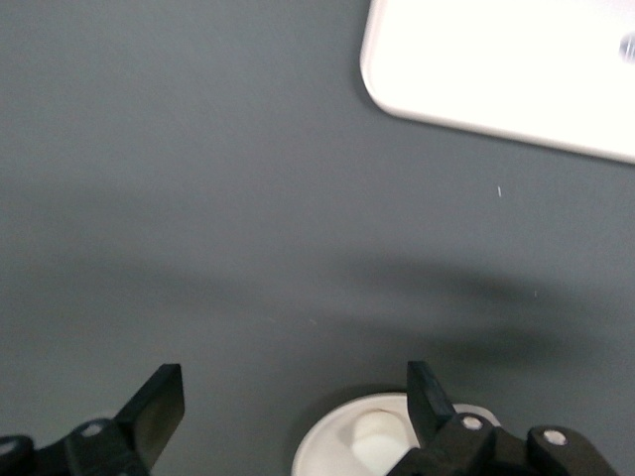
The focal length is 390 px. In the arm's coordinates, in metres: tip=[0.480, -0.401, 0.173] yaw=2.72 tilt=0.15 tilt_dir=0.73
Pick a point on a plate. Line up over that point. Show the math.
Plate: at (333, 452)
Spot straight below the gripper: (321, 266)
Error right in the image: about 0.009 m
Error up in the image: about -0.196 m
Image right, in the arm's axes = (cos(yaw), sin(yaw)) = (cos(2.72), sin(2.72)) = (-0.912, 0.409)
Image up, in the arm's axes = (-sin(yaw), cos(yaw)) = (-0.409, -0.912)
Move = error right * image right + error up * image up = 0.009 * (-0.912, 0.409) + (-0.196) * (-0.409, -0.912) = (0.072, 0.182) m
Target = tip + move = (0.480, -0.401) + (0.072, 0.182) = (0.552, -0.219) m
Length of the move = sqrt(0.072^2 + 0.182^2) = 0.196 m
Lined up to begin with (within 0.02 m)? 0.196 >= 0.02, so no
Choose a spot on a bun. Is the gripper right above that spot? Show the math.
Bun: at (376, 442)
Spot straight below the gripper: (321, 266)
Error right in the image: about 0.052 m
Error up in the image: about -0.185 m
Image right, in the arm's axes = (cos(yaw), sin(yaw)) = (cos(2.72), sin(2.72)) = (-0.912, 0.409)
Image up, in the arm's axes = (-sin(yaw), cos(yaw)) = (-0.409, -0.912)
Move = error right * image right + error up * image up = 0.052 * (-0.912, 0.409) + (-0.185) * (-0.409, -0.912) = (0.028, 0.190) m
Target = tip + move = (0.480, -0.401) + (0.028, 0.190) = (0.508, -0.211) m
Length of the move = sqrt(0.028^2 + 0.190^2) = 0.192 m
Lined up (within 0.02 m)? 0.192 >= 0.02, so no
